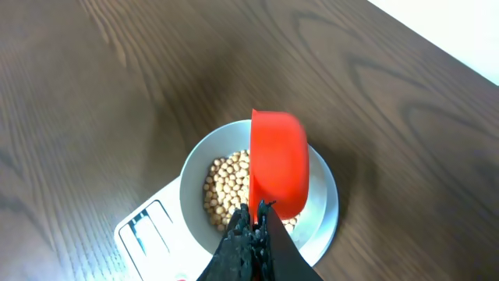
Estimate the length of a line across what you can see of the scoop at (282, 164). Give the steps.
Real size ≈ 2.9 cm
Edge pixels: (250, 163), (308, 165)
Apparent size = √((308 − 250)² + (165 − 163)²) = 58 px
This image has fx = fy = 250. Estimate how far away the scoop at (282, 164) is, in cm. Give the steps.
Depth = focal length × real size ÷ apparent size = 250 × 2.9 ÷ 58 = 12.5 cm
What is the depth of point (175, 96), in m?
0.345
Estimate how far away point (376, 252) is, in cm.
25.3
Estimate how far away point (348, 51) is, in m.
0.351
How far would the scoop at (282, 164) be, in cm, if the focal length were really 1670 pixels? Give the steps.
Depth = focal length × real size ÷ apparent size = 1670 × 2.9 ÷ 58 = 83.5 cm
